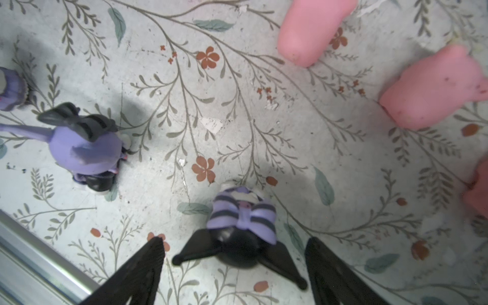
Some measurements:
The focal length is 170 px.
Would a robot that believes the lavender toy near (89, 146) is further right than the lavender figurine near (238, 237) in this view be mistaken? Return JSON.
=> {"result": "yes"}
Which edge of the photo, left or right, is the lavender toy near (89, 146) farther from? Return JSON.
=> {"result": "right"}
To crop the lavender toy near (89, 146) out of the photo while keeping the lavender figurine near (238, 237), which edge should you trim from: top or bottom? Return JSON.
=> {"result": "top"}
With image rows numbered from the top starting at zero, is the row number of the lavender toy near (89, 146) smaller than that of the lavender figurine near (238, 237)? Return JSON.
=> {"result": "yes"}
